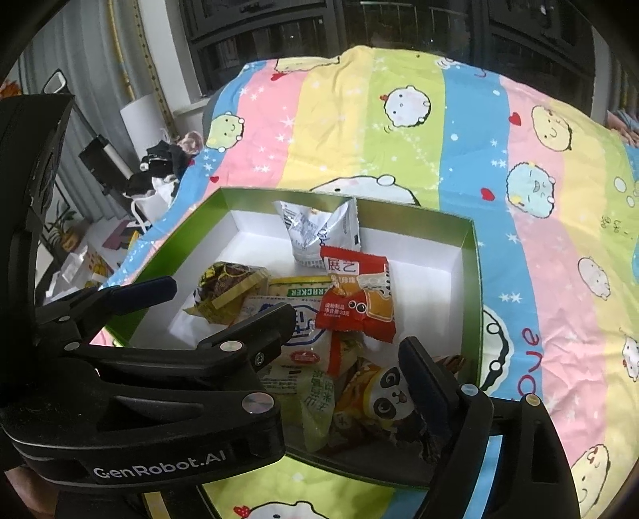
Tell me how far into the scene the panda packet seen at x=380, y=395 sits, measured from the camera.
11.6 cm
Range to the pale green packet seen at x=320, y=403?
13.9 cm
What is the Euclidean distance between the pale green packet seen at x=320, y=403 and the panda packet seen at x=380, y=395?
4.3 cm
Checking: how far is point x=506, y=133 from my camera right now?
26.3 cm
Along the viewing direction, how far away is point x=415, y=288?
22.5 cm
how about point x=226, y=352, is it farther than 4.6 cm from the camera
yes
